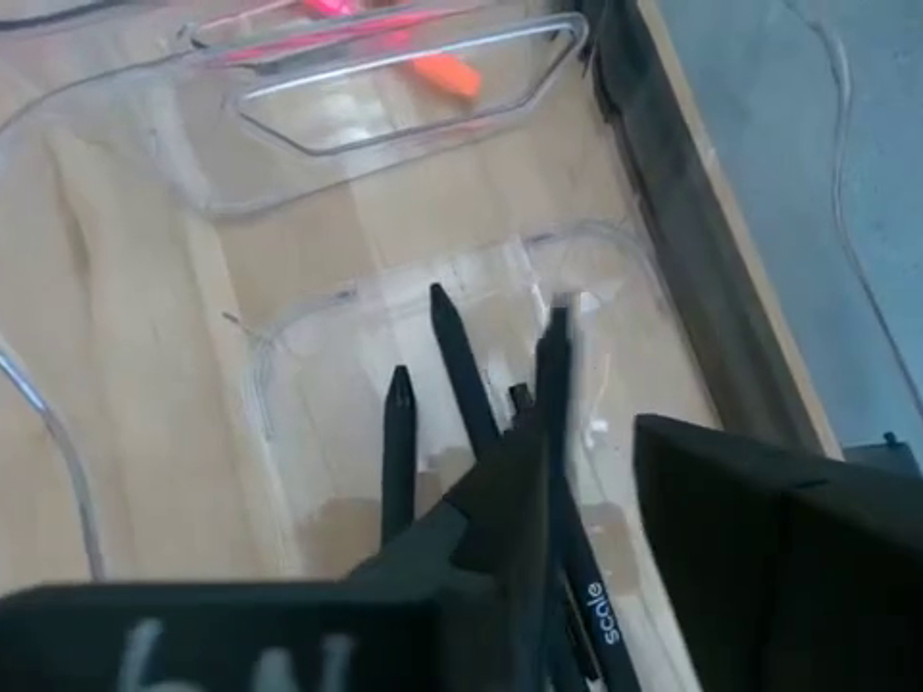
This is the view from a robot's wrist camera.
how far forward must the claw go to be level with the black pen near (400, 400)
[1] 86 millimeters
[2] 313 millimeters
[3] 164 millimeters
[4] 597 millimeters
1
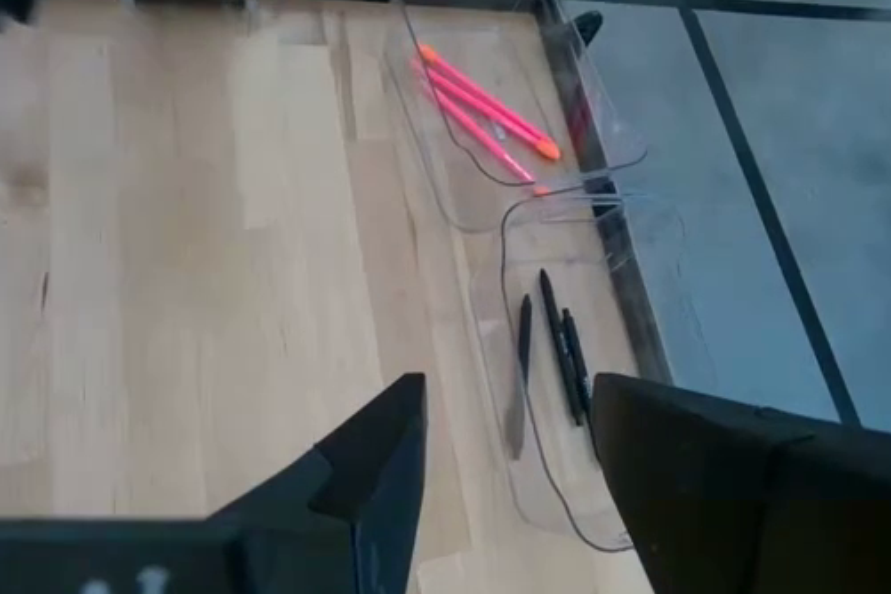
how far forward must the claw go to be level with the black pen near (545, 280)
[1] 424 millimeters
[2] 1749 millimeters
[3] 861 millimeters
1
